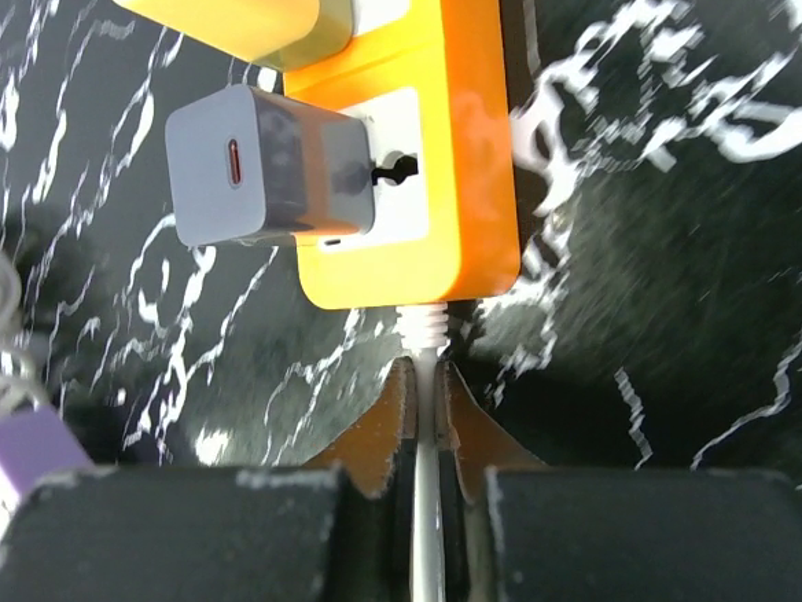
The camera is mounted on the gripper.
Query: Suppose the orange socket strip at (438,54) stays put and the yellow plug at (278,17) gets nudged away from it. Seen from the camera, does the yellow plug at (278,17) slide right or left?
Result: Left.
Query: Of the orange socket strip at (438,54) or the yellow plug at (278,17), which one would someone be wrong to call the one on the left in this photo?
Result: The orange socket strip.
